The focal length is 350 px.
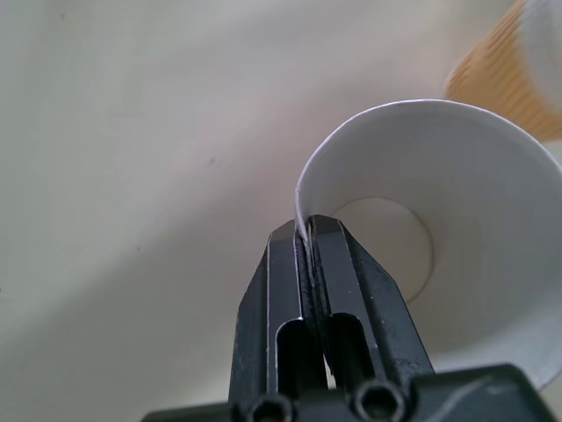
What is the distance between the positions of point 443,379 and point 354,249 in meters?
0.030

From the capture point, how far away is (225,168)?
0.171 metres

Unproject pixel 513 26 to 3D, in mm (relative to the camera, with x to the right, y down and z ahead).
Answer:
(89, -69, 130)

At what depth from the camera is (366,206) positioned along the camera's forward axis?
13.2 centimetres

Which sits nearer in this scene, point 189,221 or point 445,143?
point 445,143

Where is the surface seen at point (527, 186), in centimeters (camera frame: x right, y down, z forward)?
(6.6, -0.6, 9.0)

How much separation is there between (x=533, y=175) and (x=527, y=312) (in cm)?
3.6

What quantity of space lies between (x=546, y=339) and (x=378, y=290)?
53 millimetres

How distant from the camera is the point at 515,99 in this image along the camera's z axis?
0.463ft

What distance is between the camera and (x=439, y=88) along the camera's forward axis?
0.640 feet

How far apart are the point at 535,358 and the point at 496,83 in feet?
0.377

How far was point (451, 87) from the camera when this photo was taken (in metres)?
0.184

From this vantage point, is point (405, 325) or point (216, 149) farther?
point (216, 149)

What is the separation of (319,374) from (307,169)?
0.153ft

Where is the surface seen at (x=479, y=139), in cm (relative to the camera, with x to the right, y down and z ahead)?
(5.4, -1.9, 9.1)

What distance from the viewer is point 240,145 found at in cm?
17.3

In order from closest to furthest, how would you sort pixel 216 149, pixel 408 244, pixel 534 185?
1. pixel 534 185
2. pixel 408 244
3. pixel 216 149

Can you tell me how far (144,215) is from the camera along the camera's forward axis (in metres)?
0.165

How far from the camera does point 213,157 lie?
0.562ft

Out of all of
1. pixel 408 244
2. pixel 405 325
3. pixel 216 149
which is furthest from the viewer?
pixel 216 149

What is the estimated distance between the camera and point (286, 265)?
2.85 inches

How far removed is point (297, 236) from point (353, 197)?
0.054 m
